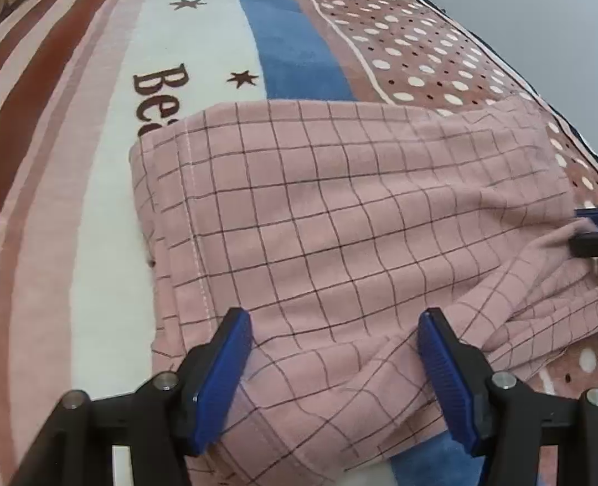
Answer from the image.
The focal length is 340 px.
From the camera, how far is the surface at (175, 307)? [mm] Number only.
136
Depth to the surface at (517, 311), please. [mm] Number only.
151
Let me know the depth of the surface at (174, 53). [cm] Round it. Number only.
29
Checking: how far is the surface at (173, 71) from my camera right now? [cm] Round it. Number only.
27
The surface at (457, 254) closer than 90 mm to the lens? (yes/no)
no
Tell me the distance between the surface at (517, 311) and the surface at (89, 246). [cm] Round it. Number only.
24
